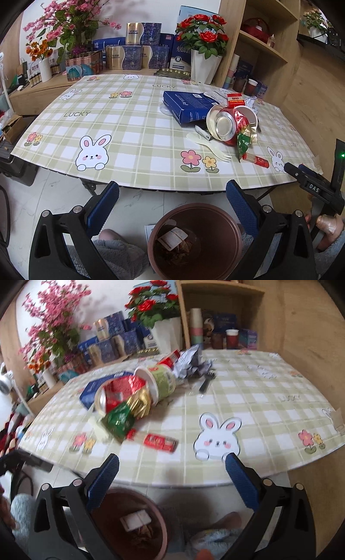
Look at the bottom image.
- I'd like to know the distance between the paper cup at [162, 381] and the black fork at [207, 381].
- 13.4cm
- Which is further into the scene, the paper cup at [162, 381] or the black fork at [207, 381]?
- the black fork
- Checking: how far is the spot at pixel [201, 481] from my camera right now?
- 15.2cm
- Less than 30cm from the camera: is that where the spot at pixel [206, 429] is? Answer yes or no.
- yes
